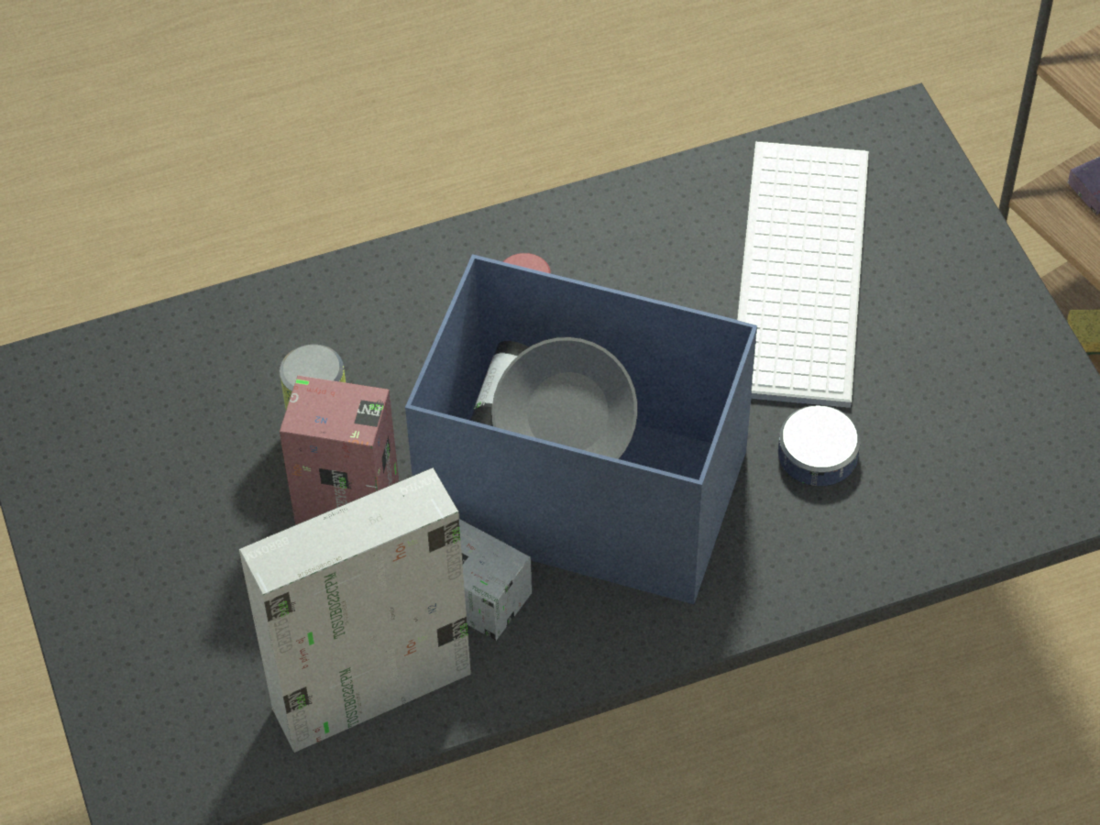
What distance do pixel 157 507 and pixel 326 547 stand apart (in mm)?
440

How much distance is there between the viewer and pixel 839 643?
135.87 inches

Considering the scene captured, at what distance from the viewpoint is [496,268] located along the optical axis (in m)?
2.58

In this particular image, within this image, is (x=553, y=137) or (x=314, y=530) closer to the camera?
(x=314, y=530)

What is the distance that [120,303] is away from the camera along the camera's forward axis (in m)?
3.81

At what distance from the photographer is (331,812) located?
10.872ft

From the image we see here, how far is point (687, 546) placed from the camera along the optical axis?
2.51 meters

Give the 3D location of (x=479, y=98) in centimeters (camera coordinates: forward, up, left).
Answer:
(403.6, 49.9, 11.2)

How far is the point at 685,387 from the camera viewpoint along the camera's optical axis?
263.6 cm

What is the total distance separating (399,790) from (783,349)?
92.4 cm

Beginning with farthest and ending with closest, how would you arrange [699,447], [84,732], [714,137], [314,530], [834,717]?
[714,137]
[834,717]
[699,447]
[84,732]
[314,530]

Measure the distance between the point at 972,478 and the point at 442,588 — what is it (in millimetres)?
623

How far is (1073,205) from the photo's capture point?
3.52 metres

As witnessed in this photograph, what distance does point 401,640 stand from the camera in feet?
7.97

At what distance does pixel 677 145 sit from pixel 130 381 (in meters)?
1.43

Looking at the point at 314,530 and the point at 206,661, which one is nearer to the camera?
the point at 314,530

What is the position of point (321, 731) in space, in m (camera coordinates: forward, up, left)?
(2.490, -0.313, 0.224)

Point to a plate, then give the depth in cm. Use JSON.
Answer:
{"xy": [568, 397], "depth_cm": 256.7}
